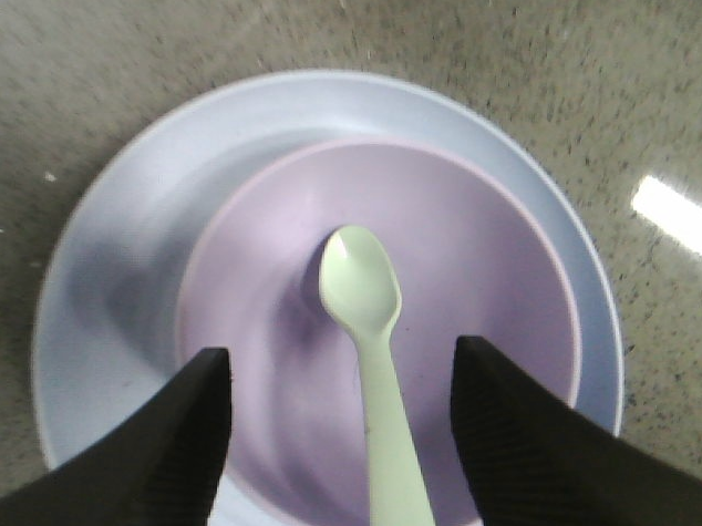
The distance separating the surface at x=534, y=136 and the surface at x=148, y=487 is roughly 25.8 centimetres.
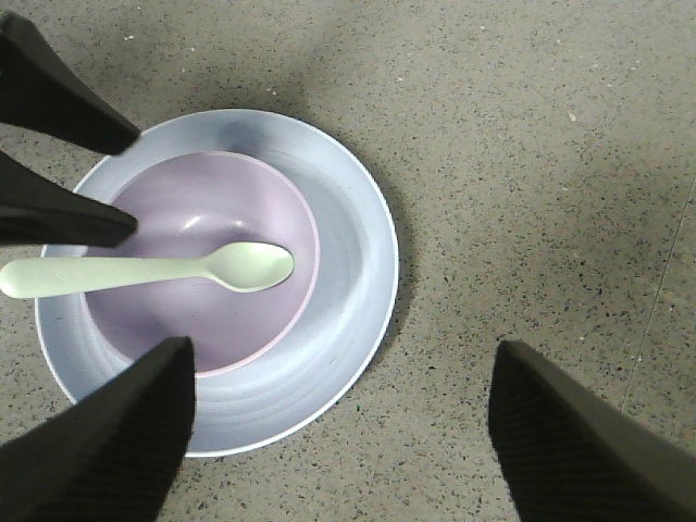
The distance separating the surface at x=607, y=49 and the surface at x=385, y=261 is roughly 25.6 centimetres.
